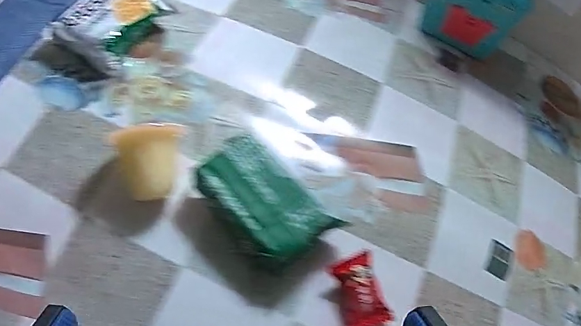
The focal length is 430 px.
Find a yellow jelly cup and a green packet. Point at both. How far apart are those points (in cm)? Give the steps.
Yellow jelly cup: at (146, 159), depth ≈ 22.2 cm
Green packet: at (264, 198), depth ≈ 22.6 cm
Gap in the image plane ≈ 6.5 cm
Depth gap = 22.6 − 22.2 = 0.4 cm
Total distance = √(gap in the image plane² + depth gap²) = √(6.5² + 0.4²) = 6.5 cm
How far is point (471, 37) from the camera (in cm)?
30.4
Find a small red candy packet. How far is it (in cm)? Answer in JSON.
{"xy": [359, 291], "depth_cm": 22.0}
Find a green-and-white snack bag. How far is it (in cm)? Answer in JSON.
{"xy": [111, 14], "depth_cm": 27.0}
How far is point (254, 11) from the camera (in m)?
0.32
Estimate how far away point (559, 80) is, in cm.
32.7
